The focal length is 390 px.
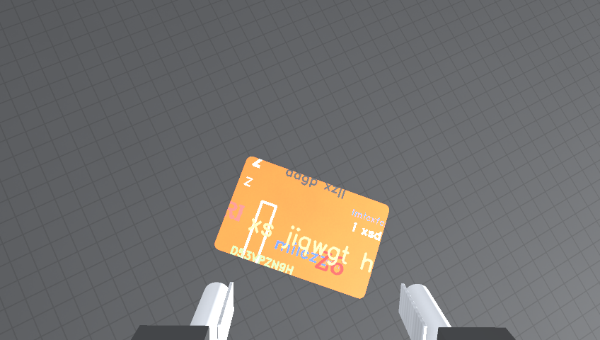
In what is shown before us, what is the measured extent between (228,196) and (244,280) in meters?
0.045

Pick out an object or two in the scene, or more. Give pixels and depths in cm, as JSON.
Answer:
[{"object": "card", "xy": [303, 227], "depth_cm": 21.7}]

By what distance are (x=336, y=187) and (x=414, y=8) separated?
128 mm

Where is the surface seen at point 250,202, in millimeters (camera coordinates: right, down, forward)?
(-27, 18, 217)

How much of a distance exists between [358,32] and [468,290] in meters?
0.166

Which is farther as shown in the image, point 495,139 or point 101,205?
point 495,139

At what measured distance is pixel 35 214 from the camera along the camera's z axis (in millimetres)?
203

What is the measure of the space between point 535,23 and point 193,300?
27.4 cm

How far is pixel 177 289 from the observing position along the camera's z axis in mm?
205

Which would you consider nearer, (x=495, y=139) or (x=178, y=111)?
(x=178, y=111)

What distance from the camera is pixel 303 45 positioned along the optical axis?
239mm

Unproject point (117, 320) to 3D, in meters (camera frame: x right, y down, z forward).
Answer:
(-0.092, 0.076, 0.199)

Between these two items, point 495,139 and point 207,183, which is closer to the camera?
point 207,183

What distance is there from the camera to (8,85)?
0.213 meters

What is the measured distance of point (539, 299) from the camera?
22.7cm

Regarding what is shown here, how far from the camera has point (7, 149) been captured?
0.207 meters

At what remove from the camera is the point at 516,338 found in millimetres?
221

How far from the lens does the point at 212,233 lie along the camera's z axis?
21.2 centimetres
